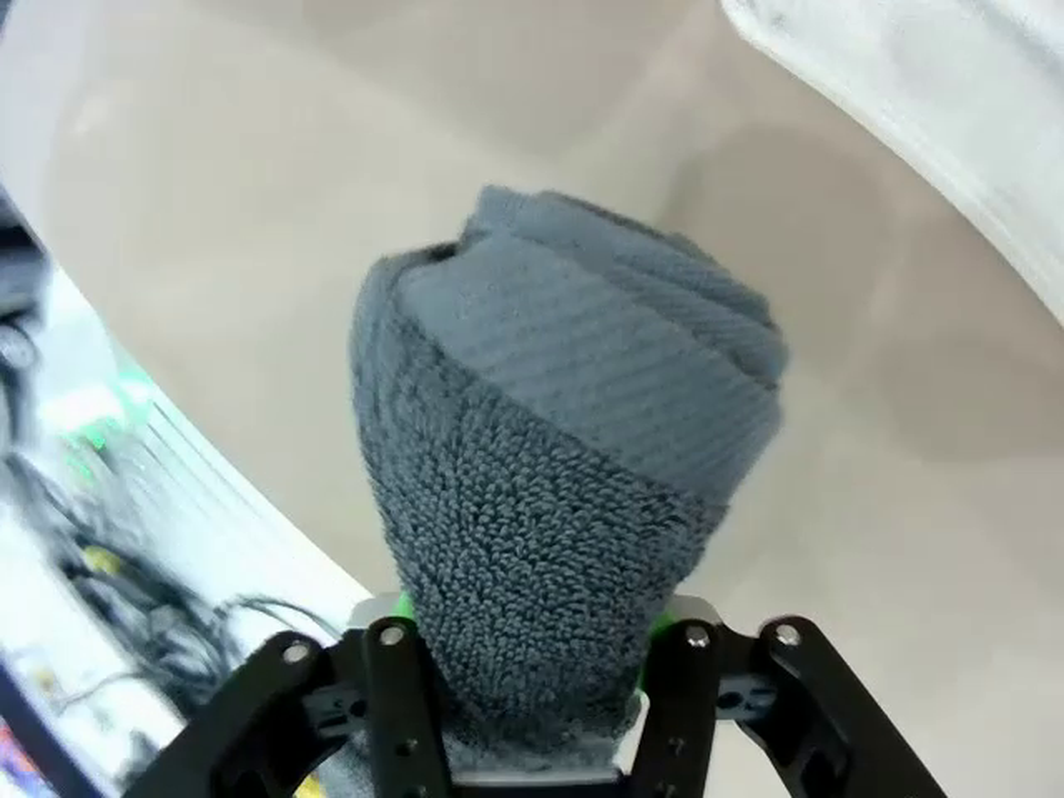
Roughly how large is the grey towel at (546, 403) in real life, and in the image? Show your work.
True span ≈ 8.0 cm
Opposite edges: (426, 641), (637, 224)
Apparent span = sqrt((637 - 426)^2 + (641 - 224)^2) = 467 px
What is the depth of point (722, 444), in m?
0.089
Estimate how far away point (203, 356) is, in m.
0.306
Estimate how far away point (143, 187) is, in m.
0.293
